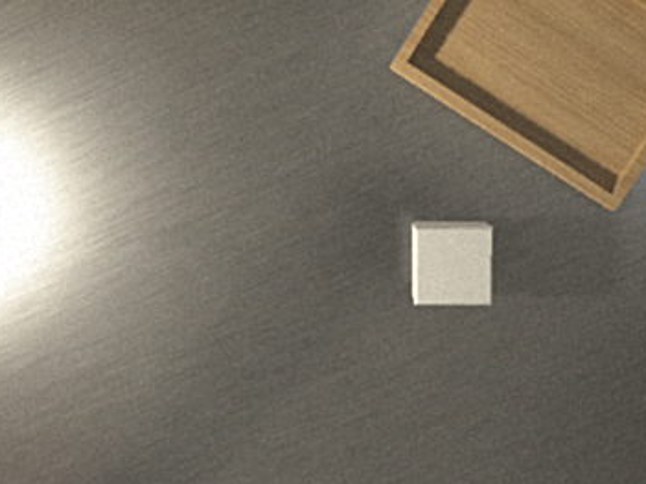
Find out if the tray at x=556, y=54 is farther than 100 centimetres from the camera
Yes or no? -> No.
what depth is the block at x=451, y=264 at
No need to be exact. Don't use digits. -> Thirty-nine centimetres.
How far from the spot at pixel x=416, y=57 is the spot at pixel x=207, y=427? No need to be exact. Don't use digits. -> Twenty-three centimetres.
